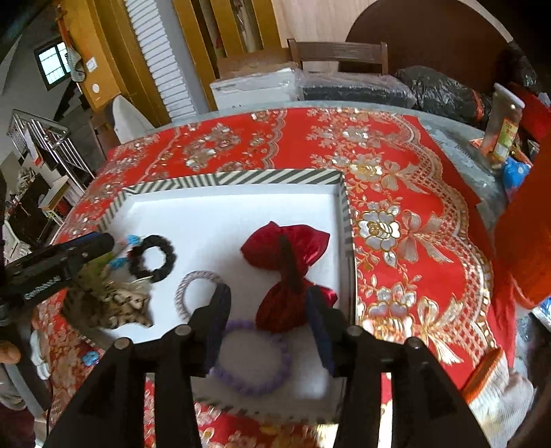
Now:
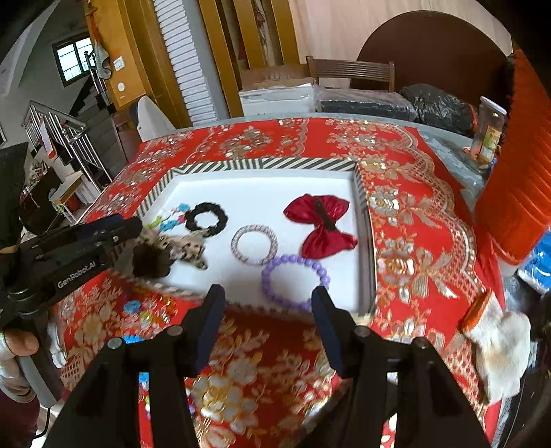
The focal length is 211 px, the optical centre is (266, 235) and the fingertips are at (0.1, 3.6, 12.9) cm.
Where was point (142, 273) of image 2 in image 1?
[93, 325]
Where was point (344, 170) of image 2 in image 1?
[325, 183]
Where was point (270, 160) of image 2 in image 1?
[229, 173]
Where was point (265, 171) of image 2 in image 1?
[225, 188]
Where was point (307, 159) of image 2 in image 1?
[275, 170]
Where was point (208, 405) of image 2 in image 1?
out of view
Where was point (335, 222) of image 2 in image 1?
[307, 269]
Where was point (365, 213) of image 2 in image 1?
[348, 255]
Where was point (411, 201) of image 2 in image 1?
[416, 224]
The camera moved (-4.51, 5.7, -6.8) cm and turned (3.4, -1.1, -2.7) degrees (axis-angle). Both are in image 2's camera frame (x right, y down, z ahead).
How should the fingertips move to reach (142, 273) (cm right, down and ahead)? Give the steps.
Match in image 1: (93, 325)
Lens distortion: too large to triangulate
Depth by eye ≈ 23.5 cm
Right of the camera ≈ -15.9 cm
Down from the camera ≈ 4.9 cm
Offset = (right, down, depth) - fingertips = (-15.9, 4.9, 23.5) - (0.1, 3.6, 12.9) = (-16.0, 1.3, 10.6) cm
Between the fingers? no
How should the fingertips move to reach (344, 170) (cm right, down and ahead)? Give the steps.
Match in image 1: (325, 183)
Lens distortion: too large to triangulate
Depth by eye ≈ 29.3 cm
Right of the camera ≈ 11.8 cm
Down from the camera ≈ -9.8 cm
Offset = (right, down, depth) - fingertips = (11.8, -9.8, 29.3) - (0.1, 3.6, 12.9) = (11.7, -13.4, 16.4) cm
Between the fingers? no
